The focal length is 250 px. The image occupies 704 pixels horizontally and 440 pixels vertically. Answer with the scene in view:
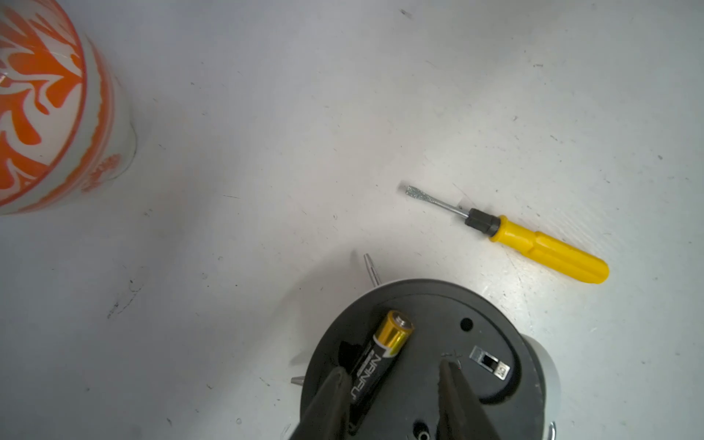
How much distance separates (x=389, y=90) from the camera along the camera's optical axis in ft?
0.593

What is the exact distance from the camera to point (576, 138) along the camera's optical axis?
180mm

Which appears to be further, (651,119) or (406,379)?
(651,119)

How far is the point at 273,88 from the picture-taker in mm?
181

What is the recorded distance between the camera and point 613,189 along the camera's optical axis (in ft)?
0.586

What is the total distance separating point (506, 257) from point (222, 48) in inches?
9.92

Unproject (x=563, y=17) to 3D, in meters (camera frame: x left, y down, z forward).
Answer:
(-0.144, -0.152, 0.184)

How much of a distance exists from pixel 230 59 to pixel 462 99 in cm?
17.4

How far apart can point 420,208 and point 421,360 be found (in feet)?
0.304

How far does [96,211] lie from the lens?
0.175 m

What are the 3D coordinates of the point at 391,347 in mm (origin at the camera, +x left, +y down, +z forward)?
(-11, 56, 130)

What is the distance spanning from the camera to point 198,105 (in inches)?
7.08

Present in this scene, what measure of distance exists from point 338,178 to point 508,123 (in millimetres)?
129

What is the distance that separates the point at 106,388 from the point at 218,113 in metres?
0.197

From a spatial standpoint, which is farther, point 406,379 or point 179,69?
point 179,69

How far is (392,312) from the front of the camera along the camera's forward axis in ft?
0.435

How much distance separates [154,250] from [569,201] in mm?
299

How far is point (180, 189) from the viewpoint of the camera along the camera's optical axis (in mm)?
177

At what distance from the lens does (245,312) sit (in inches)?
6.80

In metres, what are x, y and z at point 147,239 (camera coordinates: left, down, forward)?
(0.159, 0.004, 0.175)
